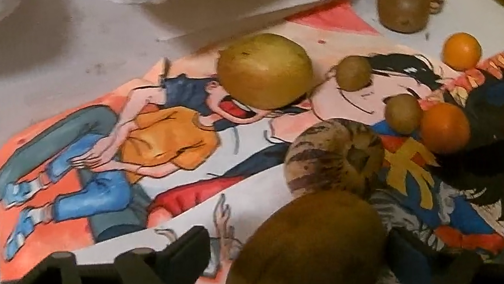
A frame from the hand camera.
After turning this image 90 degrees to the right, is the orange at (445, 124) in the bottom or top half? bottom
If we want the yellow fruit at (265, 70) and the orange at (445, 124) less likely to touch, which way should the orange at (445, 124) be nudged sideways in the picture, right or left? right
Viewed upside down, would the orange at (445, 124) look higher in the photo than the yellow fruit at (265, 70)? yes
